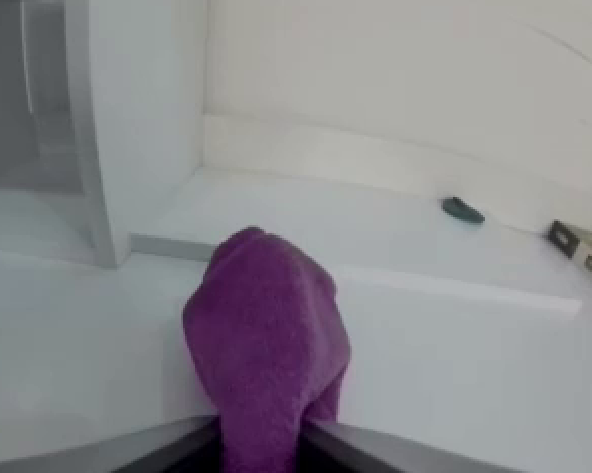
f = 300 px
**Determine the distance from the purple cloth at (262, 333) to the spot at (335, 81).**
Just about 34.1 cm.

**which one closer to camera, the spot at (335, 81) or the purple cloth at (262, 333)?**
The purple cloth at (262, 333) is in front.

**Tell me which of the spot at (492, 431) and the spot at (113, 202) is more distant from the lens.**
Probably the spot at (113, 202).

